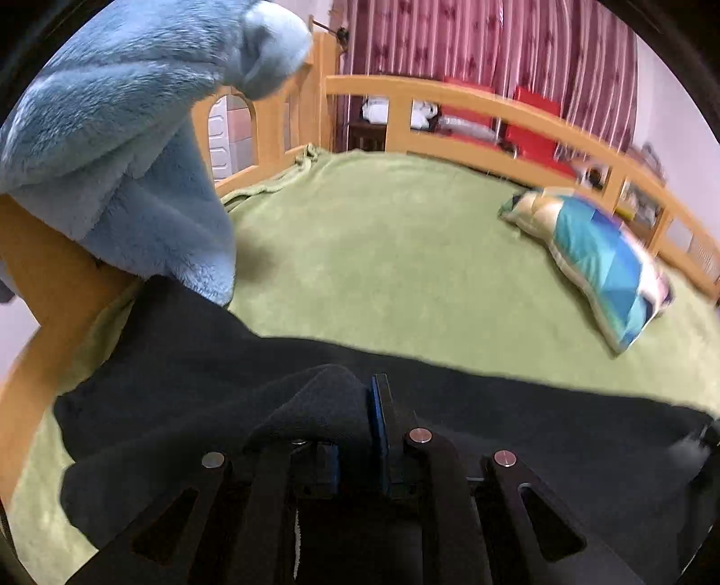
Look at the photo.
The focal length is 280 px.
Q1. What distance separates the point at (x=177, y=164) from the camera?
A1. Around 9.1 inches.

Q2. Find a bed rail and give the pixel.
A2. (x=518, y=117)

Q3. Where in the image can you see the bed cover?
A3. (x=383, y=252)

